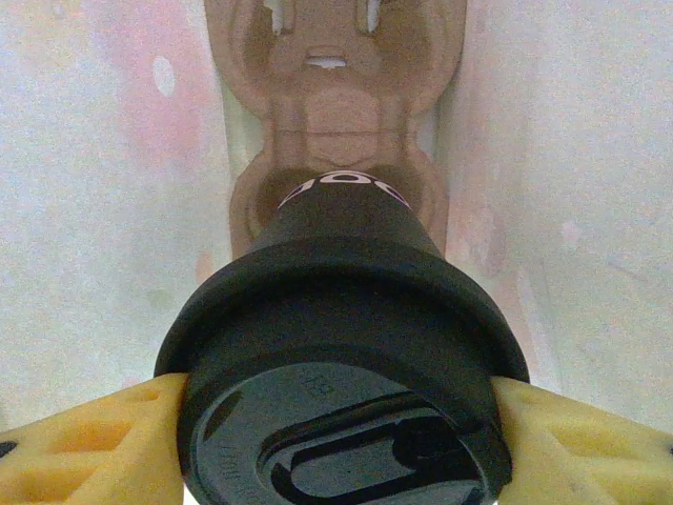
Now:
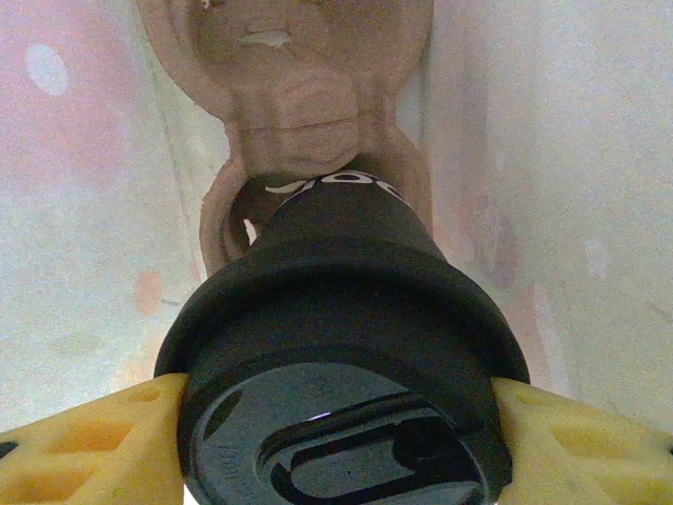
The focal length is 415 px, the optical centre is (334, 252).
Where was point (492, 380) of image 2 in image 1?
on the gripper
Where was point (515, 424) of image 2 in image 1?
on the gripper
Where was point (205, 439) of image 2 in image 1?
on the gripper
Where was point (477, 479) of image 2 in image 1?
on the gripper
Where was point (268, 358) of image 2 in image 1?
on the gripper
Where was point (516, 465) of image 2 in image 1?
on the gripper
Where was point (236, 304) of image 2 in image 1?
on the gripper
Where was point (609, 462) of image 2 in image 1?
on the gripper
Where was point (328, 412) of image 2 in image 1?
moved
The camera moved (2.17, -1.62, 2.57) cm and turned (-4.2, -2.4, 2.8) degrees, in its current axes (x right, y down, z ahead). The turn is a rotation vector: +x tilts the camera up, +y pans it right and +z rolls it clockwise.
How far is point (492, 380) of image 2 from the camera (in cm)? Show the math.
Match in image 1: it moves with the camera, so can't triangulate
Estimated depth ~ 8.9 cm
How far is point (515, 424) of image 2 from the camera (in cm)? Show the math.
Match in image 1: it moves with the camera, so can't triangulate
Estimated depth ~ 7.7 cm
